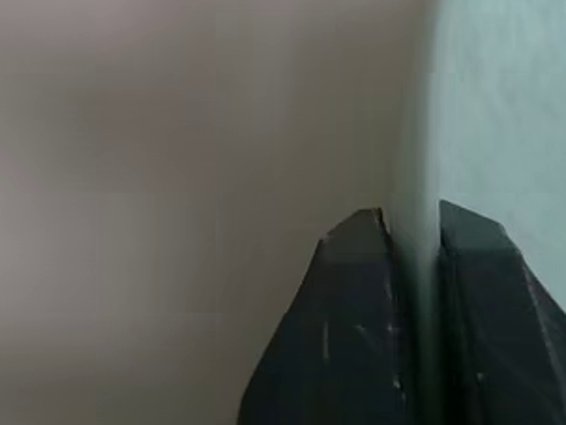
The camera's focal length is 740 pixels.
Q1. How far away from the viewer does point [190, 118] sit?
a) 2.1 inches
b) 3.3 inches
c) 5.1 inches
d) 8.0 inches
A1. c)

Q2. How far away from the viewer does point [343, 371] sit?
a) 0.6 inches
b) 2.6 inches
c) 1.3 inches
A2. b)

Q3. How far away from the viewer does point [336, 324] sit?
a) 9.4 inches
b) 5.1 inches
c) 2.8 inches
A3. c)

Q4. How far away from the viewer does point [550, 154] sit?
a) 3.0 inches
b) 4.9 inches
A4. b)

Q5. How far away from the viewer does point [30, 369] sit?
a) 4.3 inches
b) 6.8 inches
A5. a)

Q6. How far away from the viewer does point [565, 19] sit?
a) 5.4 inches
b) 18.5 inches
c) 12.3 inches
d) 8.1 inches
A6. a)

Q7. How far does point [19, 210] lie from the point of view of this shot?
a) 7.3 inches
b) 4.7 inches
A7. b)

